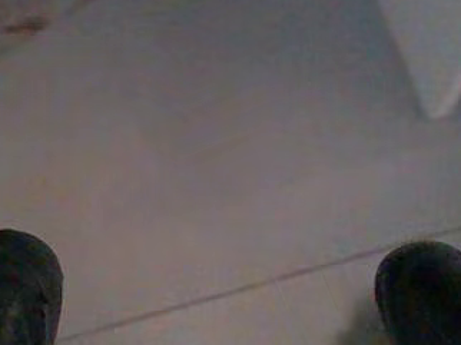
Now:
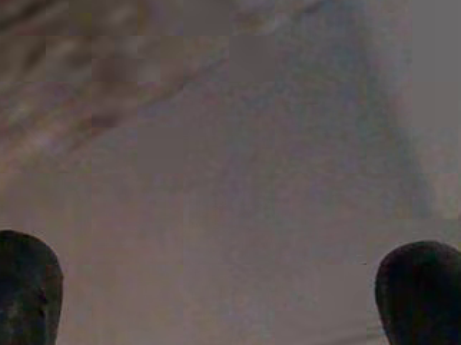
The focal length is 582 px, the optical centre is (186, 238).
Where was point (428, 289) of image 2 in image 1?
on the gripper
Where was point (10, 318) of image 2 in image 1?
on the gripper
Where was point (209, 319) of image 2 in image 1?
[156, 246]
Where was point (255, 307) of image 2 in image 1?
[210, 228]
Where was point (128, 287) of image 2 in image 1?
[59, 211]
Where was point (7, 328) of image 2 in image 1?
on the gripper
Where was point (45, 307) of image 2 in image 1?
on the gripper
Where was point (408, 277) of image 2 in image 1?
on the gripper
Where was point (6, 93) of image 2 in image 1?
out of view
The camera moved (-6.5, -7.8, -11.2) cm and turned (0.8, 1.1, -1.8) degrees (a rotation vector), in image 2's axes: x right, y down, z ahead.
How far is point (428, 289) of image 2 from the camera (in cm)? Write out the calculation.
Match in image 1: it moves with the camera, so can't triangulate
Estimated depth: about 8.6 cm
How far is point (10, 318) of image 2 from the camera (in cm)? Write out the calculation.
Match in image 1: it moves with the camera, so can't triangulate
Estimated depth: about 7.6 cm
